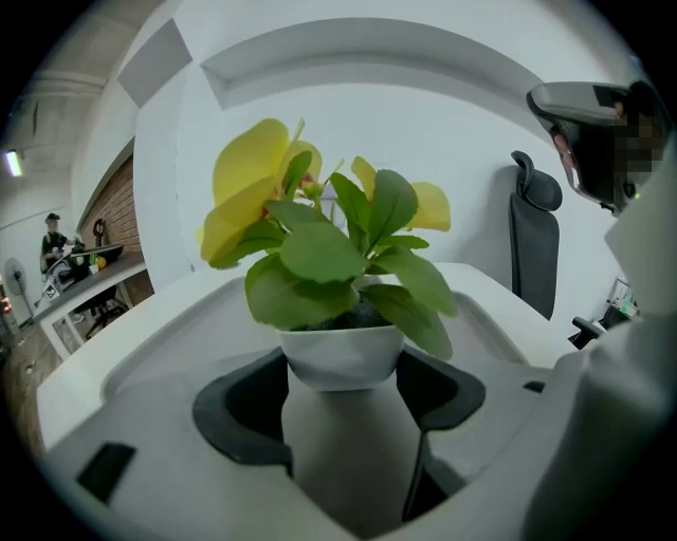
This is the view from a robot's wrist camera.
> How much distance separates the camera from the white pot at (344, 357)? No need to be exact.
Approx. 3 in
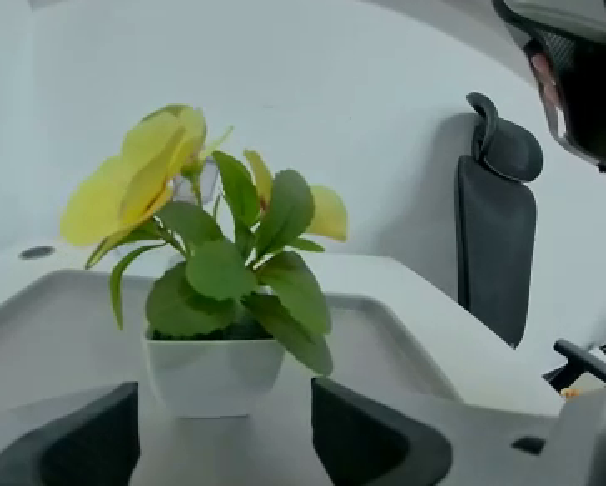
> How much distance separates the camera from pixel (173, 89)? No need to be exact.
Approx. 17 in
